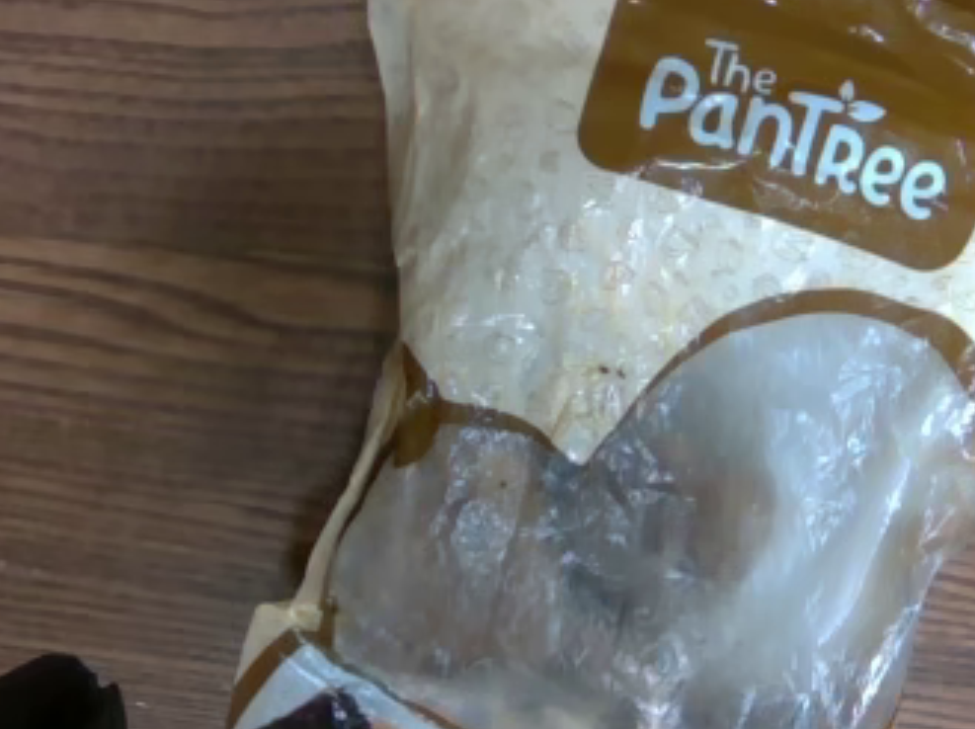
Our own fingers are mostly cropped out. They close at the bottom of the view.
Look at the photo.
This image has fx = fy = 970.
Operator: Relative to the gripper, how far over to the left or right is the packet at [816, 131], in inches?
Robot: Should be 1.6 inches to the right.
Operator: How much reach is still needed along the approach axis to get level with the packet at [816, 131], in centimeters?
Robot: I'd say 9.2 centimeters.
